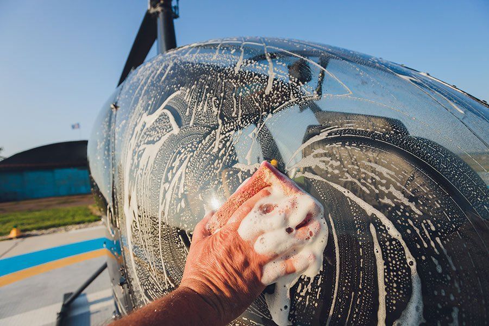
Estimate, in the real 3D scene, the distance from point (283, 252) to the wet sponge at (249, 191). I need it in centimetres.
8.2 cm
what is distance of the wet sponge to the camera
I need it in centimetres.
40.0 cm
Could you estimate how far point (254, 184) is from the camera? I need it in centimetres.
40.0 cm
